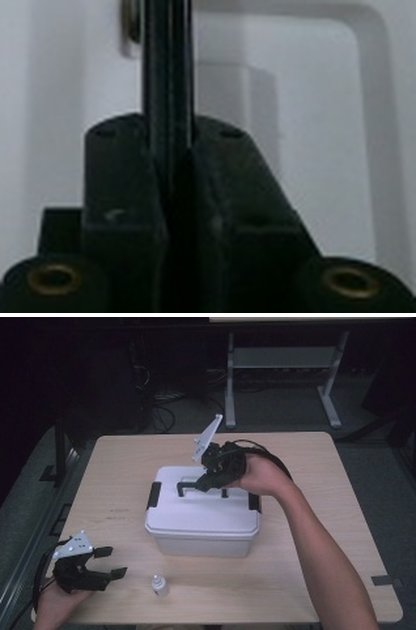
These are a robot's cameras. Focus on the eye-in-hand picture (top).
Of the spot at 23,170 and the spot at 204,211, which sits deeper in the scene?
the spot at 23,170
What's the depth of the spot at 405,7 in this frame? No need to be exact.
7in
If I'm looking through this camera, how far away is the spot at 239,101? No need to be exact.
6in
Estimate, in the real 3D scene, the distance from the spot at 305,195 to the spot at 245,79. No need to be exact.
1in
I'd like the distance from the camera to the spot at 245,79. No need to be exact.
6in
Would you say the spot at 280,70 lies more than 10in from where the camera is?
no
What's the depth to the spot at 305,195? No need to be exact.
6in
